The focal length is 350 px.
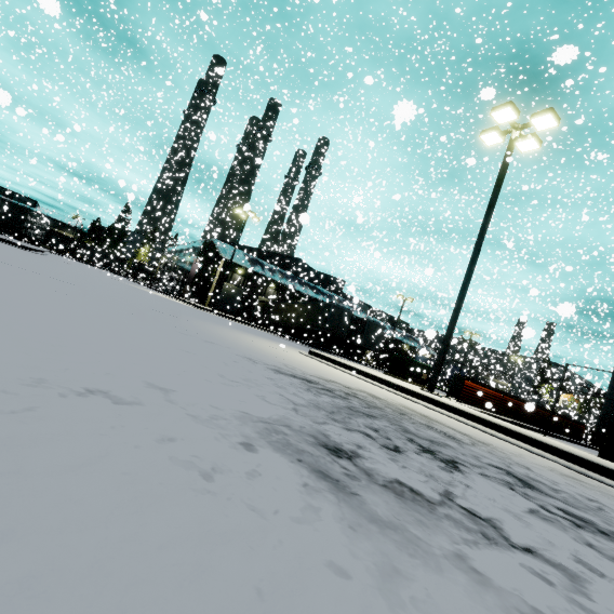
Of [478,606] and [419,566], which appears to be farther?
[419,566]

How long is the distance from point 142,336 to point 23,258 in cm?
1081

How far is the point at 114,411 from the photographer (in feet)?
5.05

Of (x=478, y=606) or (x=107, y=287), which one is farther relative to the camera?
(x=107, y=287)

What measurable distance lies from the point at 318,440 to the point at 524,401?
1726cm

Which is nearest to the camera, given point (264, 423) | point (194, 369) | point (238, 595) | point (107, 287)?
point (238, 595)

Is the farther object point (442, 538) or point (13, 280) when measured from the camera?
point (13, 280)

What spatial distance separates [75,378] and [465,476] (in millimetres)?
2759

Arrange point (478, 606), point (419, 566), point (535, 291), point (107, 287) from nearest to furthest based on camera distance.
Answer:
point (478, 606)
point (419, 566)
point (535, 291)
point (107, 287)

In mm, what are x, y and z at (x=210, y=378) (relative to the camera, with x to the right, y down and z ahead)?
(-833, 625, 2931)

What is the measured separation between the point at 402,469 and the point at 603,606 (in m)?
1.07

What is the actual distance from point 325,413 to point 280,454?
4.94ft

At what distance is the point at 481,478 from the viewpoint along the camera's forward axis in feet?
9.23

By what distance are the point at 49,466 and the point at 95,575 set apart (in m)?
0.44

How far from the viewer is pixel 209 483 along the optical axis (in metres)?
1.19

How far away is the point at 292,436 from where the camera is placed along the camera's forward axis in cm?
211

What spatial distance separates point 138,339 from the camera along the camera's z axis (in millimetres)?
3639

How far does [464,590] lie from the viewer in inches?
43.0

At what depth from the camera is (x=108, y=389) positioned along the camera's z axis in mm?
1764

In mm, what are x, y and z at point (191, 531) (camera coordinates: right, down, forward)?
(-316, 616, 917)

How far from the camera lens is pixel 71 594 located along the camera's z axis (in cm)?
62

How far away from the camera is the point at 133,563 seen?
741 mm

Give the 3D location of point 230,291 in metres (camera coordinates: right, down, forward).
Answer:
(-9.55, -1.85, 43.05)
